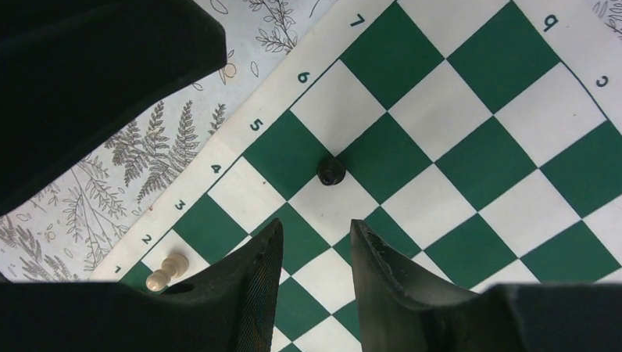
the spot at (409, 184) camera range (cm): 18.3
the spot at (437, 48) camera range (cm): 16.3
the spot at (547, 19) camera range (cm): 15.2
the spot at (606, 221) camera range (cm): 17.0
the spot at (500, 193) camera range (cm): 17.6
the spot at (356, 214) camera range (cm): 19.3
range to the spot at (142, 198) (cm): 21.8
